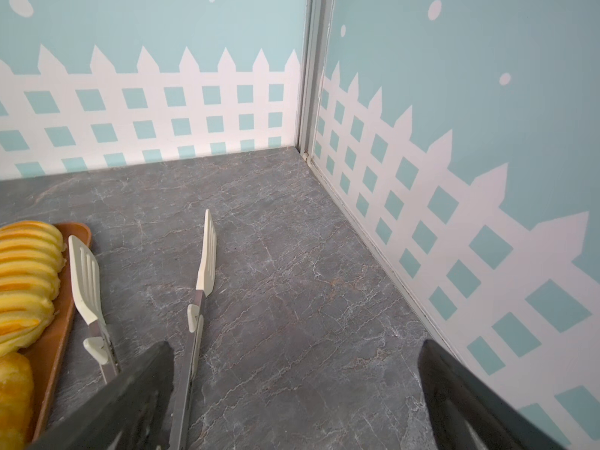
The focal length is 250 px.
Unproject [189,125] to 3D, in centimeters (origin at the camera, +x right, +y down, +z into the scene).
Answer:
(-20.5, -17.3, 45.7)

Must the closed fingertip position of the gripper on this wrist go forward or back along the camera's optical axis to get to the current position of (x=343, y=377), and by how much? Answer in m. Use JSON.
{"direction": "forward", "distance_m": 0.141}

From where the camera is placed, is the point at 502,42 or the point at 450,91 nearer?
the point at 502,42

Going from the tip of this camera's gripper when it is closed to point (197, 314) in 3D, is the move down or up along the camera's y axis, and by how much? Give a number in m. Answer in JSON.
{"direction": "down", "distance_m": 0.033}

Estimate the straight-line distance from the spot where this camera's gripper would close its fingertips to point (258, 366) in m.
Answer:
0.16

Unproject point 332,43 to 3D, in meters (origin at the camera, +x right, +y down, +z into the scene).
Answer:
(0.053, -0.284, 0.412)

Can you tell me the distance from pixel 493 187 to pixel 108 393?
28.7cm

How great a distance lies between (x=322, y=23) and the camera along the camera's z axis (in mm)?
406

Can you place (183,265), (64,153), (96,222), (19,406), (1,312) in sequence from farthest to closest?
(64,153) → (96,222) → (183,265) → (1,312) → (19,406)

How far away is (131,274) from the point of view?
28.4 centimetres

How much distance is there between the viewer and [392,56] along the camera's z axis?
30.2 cm

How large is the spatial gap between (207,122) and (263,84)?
0.12m

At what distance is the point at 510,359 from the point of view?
24.9 cm

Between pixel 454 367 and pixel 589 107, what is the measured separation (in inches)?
7.89

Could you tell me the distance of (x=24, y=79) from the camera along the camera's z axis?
33.4cm

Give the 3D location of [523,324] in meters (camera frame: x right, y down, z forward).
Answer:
(0.200, 0.083, 0.232)

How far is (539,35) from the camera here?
0.18 m

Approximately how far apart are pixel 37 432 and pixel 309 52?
0.53m

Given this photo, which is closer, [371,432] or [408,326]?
[371,432]

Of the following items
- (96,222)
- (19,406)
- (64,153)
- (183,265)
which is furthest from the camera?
(64,153)

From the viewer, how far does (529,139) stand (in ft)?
0.65

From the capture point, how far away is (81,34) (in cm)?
32.9

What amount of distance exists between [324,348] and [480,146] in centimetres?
23.1

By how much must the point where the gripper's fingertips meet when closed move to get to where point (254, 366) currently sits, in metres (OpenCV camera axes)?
(-0.039, 0.074, 0.139)

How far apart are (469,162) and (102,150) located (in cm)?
54.2

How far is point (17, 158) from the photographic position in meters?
0.39
